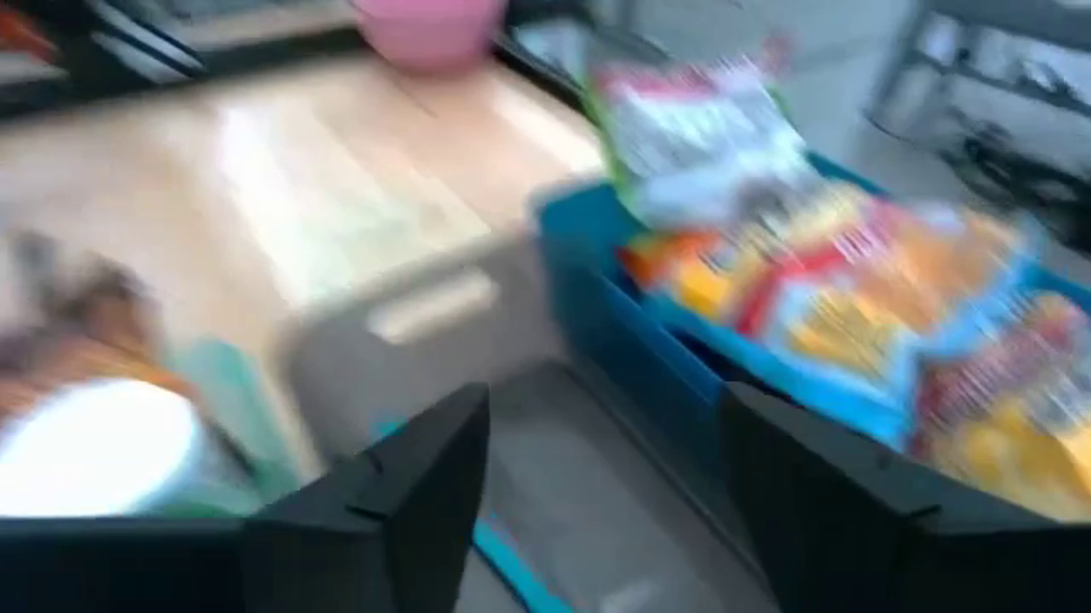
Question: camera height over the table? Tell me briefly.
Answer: The camera is 237 mm above the table.

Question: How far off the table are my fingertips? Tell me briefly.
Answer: To bring its tips level with the table, the hand must descend 148 mm.

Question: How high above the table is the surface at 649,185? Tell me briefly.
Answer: The surface at 649,185 is 78 mm above the table.

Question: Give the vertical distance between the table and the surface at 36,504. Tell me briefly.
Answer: Measured up from the table, the surface at 36,504 is at 111 mm.

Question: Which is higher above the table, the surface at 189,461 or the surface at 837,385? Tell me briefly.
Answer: Of the surface at 189,461 and the surface at 837,385, the surface at 189,461 is higher.

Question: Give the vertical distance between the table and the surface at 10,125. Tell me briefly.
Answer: Measured up from the table, the surface at 10,125 is at 0 mm.

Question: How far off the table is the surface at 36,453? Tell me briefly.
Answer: Measured up from the table, the surface at 36,453 is at 110 mm.

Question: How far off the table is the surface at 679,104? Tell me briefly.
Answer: Relative to the table, the height of the surface at 679,104 is 107 mm.

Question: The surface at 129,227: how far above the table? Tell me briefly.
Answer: Relative to the table, the height of the surface at 129,227 is 0 mm.

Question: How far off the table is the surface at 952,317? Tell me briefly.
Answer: Measured up from the table, the surface at 952,317 is at 85 mm.

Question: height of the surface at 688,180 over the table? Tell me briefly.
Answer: Relative to the table, the height of the surface at 688,180 is 83 mm.

